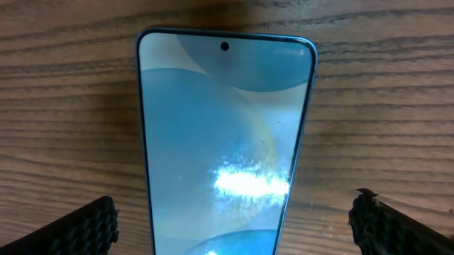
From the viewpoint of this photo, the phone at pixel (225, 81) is 104 millimetres away.
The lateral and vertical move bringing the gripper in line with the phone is 0 millimetres right and 45 millimetres up.
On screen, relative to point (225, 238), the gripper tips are higher.
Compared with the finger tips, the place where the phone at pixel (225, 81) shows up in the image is higher.
